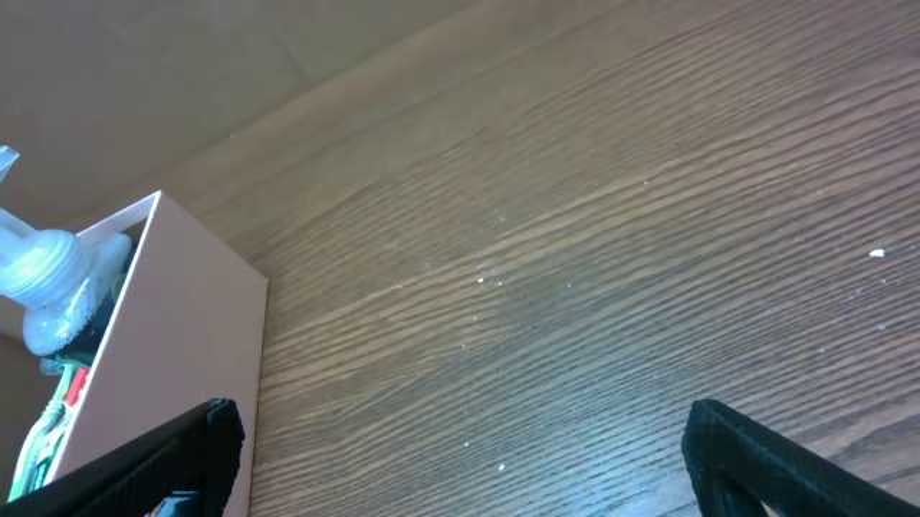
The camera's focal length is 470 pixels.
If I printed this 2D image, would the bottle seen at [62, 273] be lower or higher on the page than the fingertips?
higher
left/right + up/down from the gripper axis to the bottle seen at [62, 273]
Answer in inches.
left: 8.3; down: 1.5
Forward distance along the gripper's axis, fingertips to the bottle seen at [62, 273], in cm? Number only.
14.6
